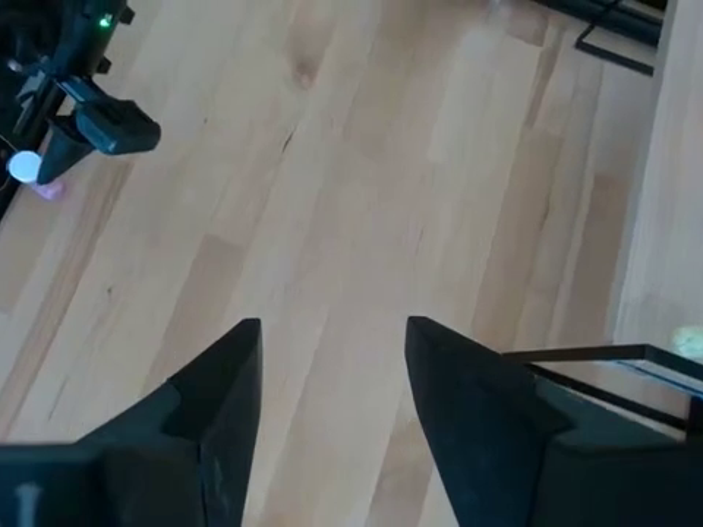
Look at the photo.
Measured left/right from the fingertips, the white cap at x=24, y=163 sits 24.3cm left.
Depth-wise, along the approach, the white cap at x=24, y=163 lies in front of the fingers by 31.8cm.
